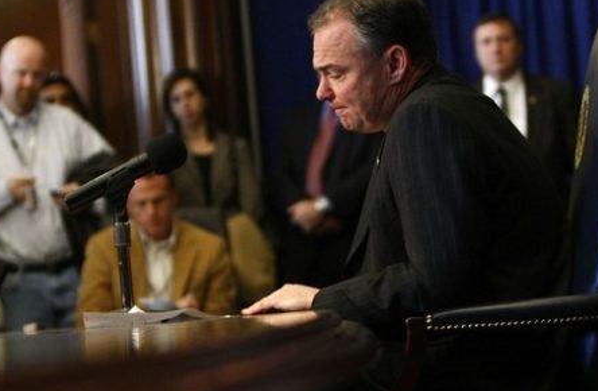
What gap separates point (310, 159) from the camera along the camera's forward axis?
879 centimetres

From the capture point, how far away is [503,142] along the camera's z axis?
3.54 meters

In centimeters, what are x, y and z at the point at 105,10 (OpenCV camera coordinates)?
(-79, -76, 999)

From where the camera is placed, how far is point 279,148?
34.2 feet

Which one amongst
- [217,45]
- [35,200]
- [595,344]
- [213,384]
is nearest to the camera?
[213,384]

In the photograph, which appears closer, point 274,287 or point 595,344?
point 595,344

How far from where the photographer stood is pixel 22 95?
8.22 m

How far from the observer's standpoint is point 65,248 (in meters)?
8.07

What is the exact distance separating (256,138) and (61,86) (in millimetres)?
1614

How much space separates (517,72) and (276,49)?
2037 mm

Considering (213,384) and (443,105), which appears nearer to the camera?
(213,384)

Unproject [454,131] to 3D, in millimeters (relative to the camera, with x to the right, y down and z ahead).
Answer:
(220, -91, 3455)

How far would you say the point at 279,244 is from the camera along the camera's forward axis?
29.1 ft

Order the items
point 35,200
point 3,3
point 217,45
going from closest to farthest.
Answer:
1. point 35,200
2. point 217,45
3. point 3,3

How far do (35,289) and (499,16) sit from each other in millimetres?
1988

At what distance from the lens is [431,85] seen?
3.77 metres

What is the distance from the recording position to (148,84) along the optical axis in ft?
31.8

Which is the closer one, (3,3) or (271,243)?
(271,243)

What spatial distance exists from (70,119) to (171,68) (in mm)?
1460

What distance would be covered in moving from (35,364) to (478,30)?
7.26 metres

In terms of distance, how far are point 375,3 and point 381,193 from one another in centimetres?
42

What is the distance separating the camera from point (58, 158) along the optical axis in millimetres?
8174

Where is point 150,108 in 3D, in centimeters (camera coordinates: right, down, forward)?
(-59, -34, 962)
